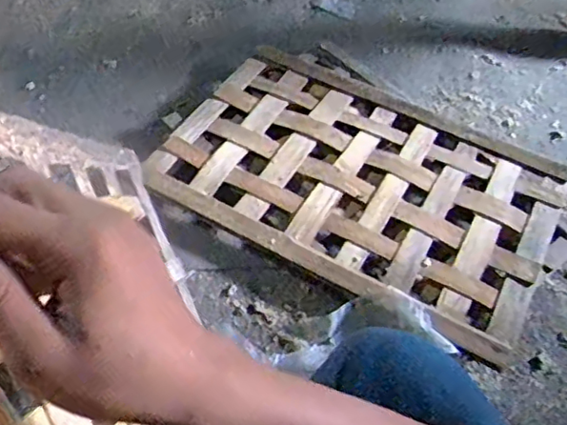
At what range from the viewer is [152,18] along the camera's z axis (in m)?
1.05

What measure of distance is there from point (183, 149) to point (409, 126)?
33.4 cm

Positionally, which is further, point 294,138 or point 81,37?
point 81,37

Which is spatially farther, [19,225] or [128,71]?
[128,71]

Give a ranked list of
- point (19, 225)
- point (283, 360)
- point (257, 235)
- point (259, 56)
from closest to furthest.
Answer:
point (19, 225)
point (283, 360)
point (257, 235)
point (259, 56)

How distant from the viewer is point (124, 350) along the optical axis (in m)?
0.23

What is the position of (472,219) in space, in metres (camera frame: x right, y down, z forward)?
(0.250, 0.009, 0.786)

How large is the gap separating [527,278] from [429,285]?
12.6cm

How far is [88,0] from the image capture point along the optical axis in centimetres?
111.8

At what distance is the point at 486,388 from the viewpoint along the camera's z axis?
2.267ft

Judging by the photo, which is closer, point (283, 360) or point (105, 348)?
point (105, 348)

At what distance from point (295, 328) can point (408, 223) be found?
0.20m

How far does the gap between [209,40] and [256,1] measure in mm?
149

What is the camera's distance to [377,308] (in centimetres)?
71.1

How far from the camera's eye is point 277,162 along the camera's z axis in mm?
843

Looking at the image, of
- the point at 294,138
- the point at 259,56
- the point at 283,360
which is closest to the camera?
the point at 283,360

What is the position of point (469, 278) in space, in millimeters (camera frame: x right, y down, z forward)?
(233, 83, 742)

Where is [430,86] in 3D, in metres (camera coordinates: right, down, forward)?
(0.240, -0.206, 0.970)

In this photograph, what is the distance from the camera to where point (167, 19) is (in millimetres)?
1052

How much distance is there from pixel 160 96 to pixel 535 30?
67.2 cm

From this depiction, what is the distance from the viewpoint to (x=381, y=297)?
2.344 feet

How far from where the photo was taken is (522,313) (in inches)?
28.57

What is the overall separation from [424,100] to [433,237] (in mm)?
280
